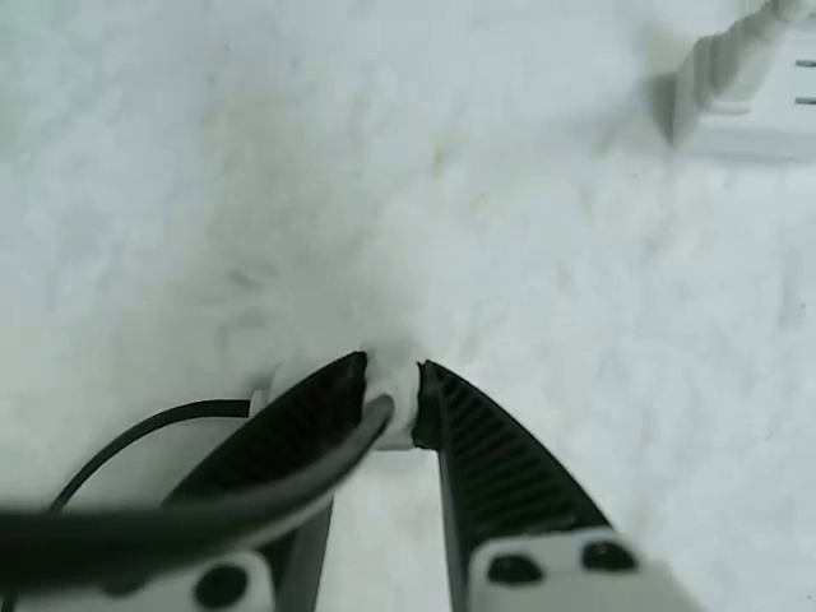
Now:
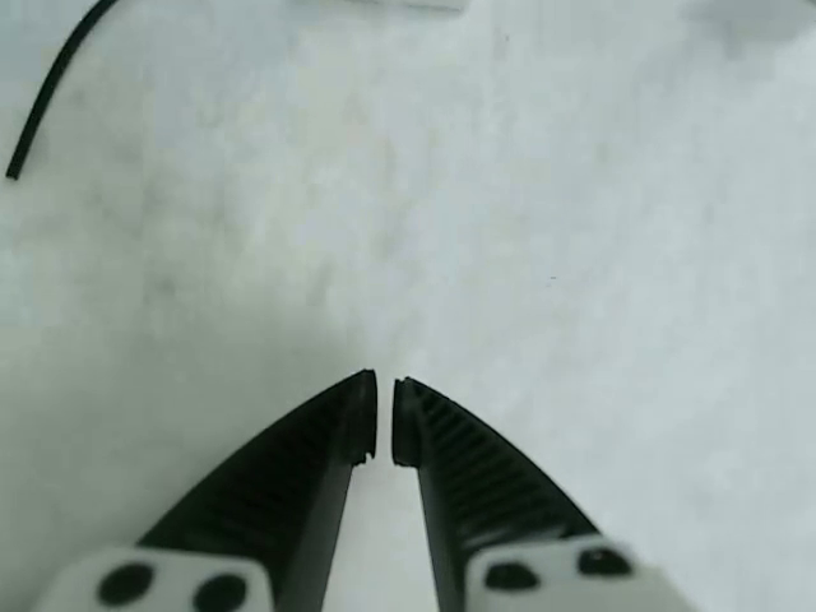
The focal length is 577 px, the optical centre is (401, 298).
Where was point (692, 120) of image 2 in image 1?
out of view
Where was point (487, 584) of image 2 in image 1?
on the gripper
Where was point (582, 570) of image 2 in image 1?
on the gripper
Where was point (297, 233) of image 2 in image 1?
hidden
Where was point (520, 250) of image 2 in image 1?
[794, 545]
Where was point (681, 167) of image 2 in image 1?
out of view
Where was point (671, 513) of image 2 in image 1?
out of view
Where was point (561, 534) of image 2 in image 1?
on the gripper
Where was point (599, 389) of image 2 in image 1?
out of view
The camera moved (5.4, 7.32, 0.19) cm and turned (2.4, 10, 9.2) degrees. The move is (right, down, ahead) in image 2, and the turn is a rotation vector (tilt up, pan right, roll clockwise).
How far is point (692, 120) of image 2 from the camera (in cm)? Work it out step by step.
Match in image 1: out of view, so can't triangulate
Depth by eye ≈ 18.5 cm
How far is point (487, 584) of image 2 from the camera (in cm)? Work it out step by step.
Match in image 1: it moves with the camera, so can't triangulate
Depth by eye ≈ 7.3 cm
